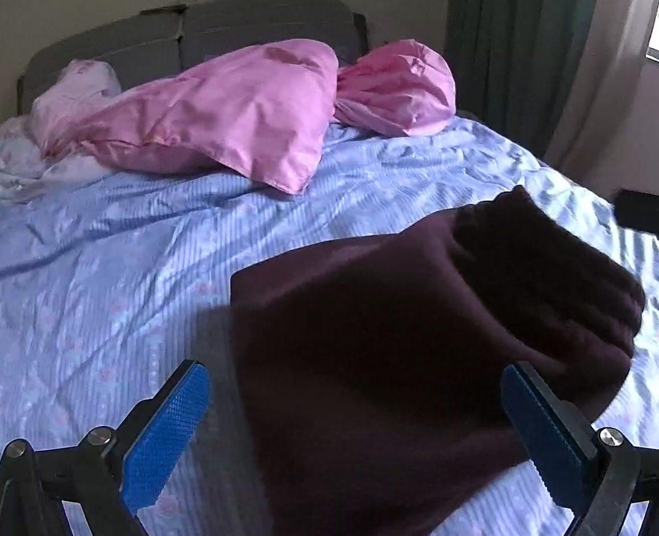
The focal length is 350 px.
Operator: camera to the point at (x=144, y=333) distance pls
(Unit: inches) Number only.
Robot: 12.0
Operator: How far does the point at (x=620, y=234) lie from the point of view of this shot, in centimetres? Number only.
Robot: 42.9
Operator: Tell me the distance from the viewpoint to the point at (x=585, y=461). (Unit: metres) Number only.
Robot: 0.052
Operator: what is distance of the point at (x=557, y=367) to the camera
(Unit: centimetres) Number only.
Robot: 15.4
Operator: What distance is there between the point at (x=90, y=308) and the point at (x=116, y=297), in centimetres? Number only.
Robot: 3.5
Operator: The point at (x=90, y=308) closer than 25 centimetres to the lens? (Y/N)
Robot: N
